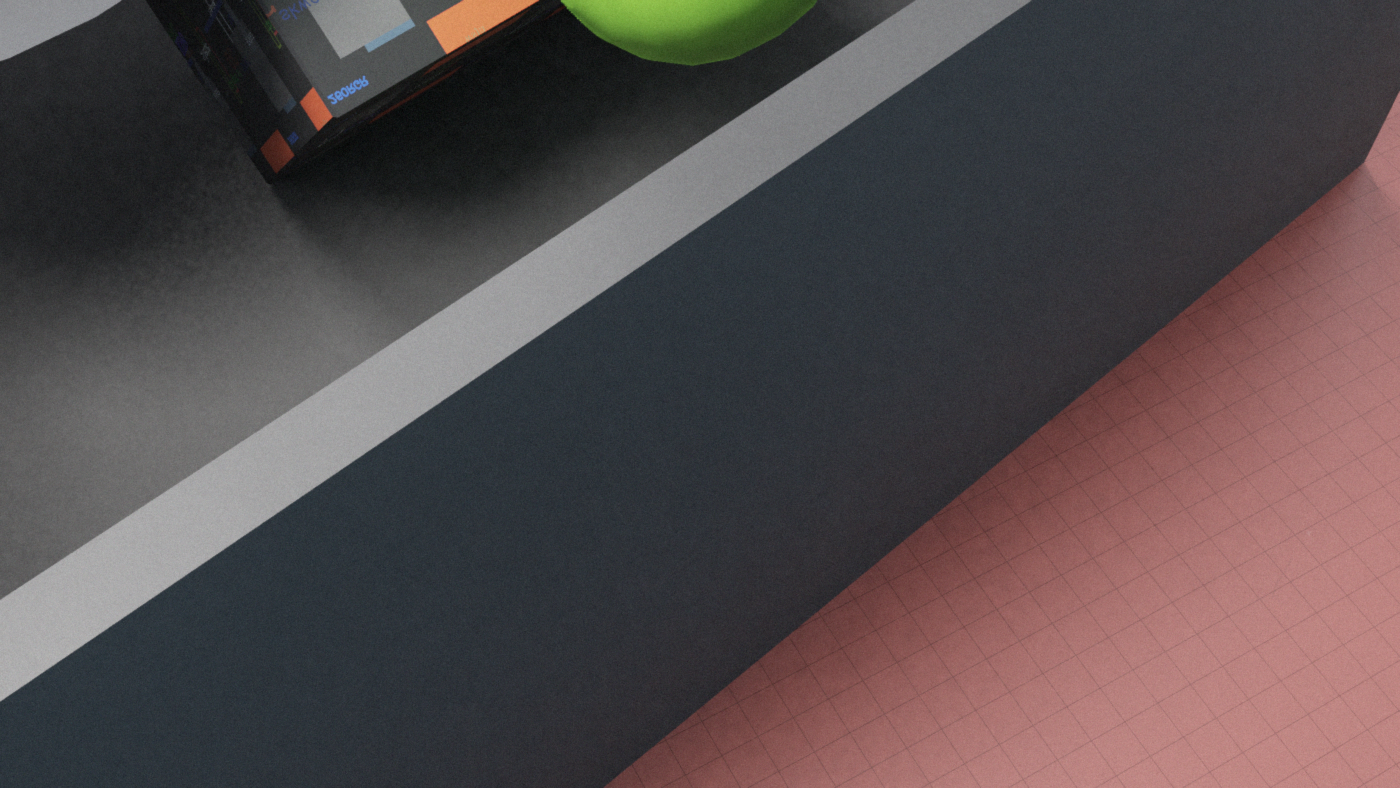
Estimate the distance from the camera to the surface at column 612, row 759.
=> ~345 millimetres
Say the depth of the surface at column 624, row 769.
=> ~355 millimetres
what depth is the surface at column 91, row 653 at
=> ~191 millimetres
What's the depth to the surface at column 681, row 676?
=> ~341 millimetres
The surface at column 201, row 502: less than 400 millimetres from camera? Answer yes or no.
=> yes
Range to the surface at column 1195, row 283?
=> ~414 millimetres
